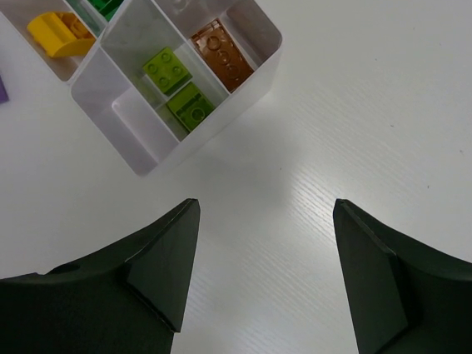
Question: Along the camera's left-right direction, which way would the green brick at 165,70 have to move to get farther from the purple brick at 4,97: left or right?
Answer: Right.

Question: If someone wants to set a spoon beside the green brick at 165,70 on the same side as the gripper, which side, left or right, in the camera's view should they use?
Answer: Right.

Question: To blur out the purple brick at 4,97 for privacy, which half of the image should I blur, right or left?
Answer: Left.

